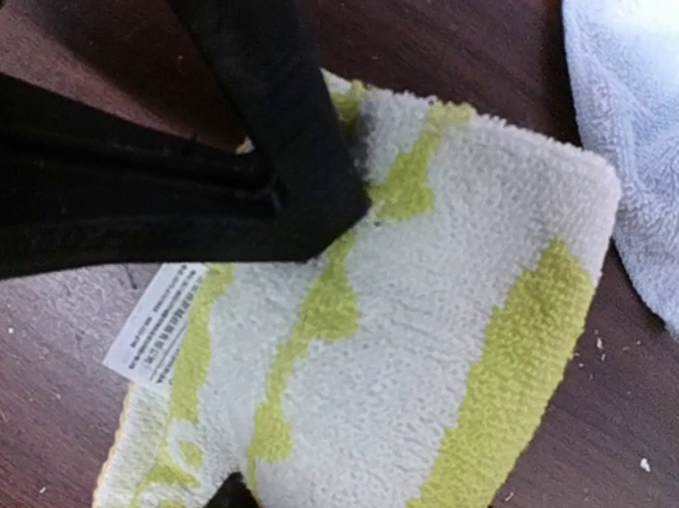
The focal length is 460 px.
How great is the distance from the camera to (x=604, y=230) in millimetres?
61

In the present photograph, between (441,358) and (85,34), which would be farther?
(85,34)

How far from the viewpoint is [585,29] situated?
0.335 feet

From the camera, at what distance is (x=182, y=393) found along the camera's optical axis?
0.291ft

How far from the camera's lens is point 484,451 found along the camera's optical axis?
0.061m

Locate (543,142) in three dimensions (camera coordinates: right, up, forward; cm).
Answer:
(2.9, 1.6, 6.0)

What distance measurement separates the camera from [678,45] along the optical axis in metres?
0.100

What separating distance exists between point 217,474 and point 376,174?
0.212 feet

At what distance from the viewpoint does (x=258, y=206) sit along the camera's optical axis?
0.063m

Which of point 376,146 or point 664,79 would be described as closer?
point 376,146

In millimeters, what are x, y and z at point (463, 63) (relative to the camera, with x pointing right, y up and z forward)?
(30, 46, 104)

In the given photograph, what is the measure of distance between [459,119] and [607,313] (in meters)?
0.089

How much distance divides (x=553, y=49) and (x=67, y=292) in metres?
0.139

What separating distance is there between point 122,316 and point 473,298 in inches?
3.19

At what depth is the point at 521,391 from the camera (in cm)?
6.1

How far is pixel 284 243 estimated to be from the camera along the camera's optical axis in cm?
6.7

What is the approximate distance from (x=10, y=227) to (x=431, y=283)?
54mm

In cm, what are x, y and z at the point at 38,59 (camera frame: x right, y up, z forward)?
(-7.4, 4.8, 9.1)

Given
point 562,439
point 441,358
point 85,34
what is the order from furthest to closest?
point 562,439, point 85,34, point 441,358

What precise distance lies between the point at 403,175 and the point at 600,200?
30 mm

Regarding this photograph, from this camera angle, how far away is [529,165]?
0.060m

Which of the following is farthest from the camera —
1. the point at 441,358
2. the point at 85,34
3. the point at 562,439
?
the point at 562,439

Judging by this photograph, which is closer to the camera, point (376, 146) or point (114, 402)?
point (376, 146)
